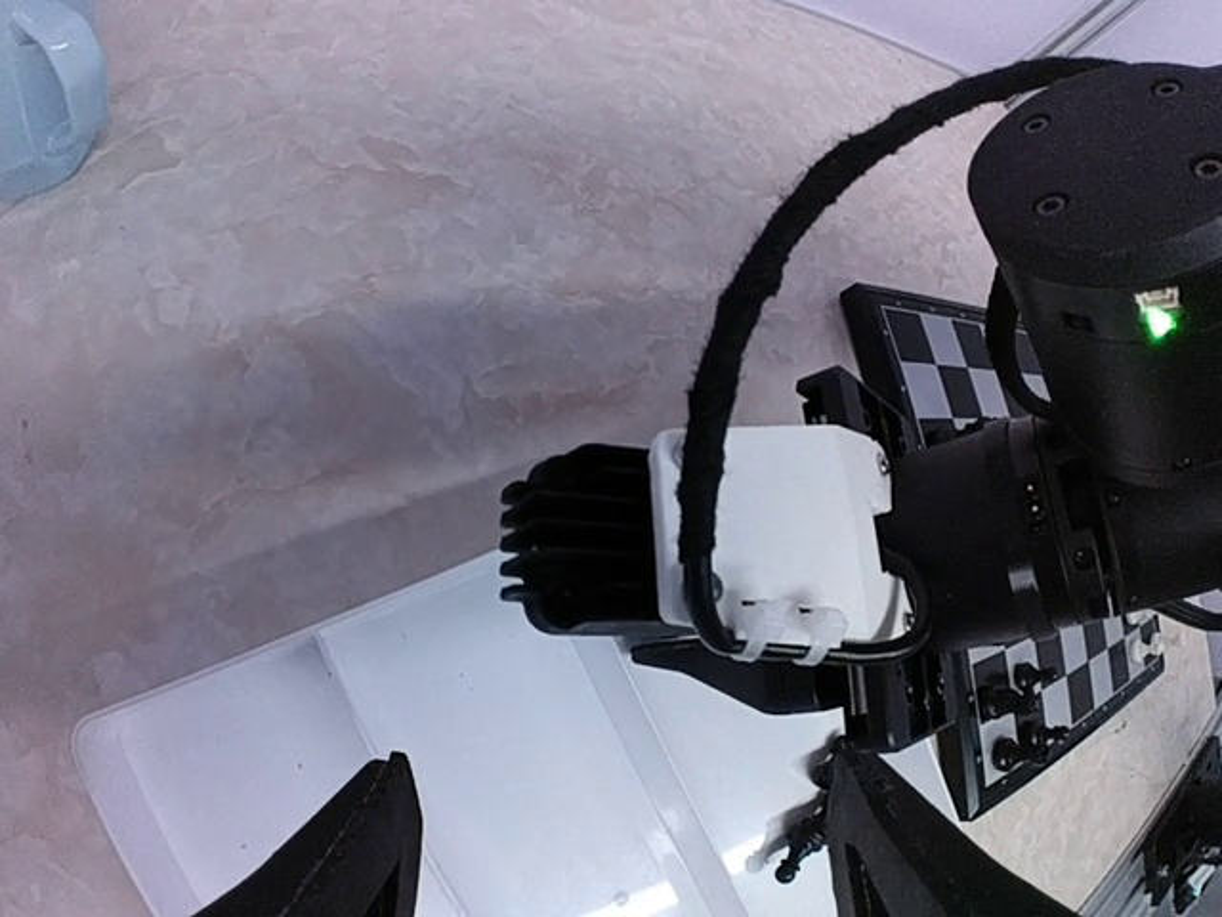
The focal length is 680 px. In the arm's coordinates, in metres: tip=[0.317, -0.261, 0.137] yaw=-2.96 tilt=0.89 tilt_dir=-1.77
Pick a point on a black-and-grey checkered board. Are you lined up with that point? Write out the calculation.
Black-and-grey checkered board: at (919, 344)
Spot straight below the gripper: (459, 741)
Offset right in the picture ≈ 0.232 m
Offset up in the picture ≈ 0.187 m
Picture right, in the arm's axes = (cos(yaw), sin(yaw)) = (cos(-2.96), sin(-2.96)) = (-0.984, -0.181)
Picture up, in the arm's axes = (-sin(yaw), cos(yaw)) = (0.181, -0.984)
Move = offset right · picture right + offset up · picture up = 0.232 · (-0.984, -0.181) + 0.187 · (0.181, -0.984) = (-0.194, -0.226) m
Goal = tip + move = (0.317, -0.261) + (-0.194, -0.226) = (0.123, -0.487) m
Length of the move = √((-0.194)² + (-0.226)²) = 0.298 m
Lined up (within 0.02 m)? 0.298 ≥ 0.02, so no
